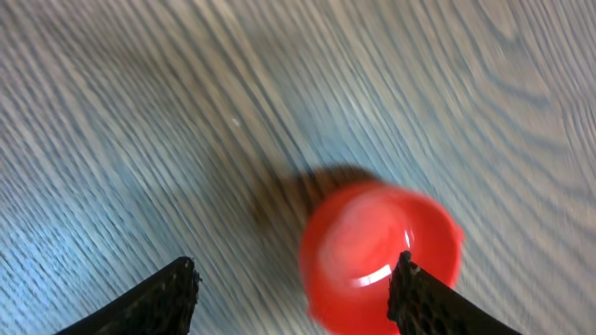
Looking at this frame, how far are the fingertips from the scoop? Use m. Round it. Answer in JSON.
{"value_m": 0.05}
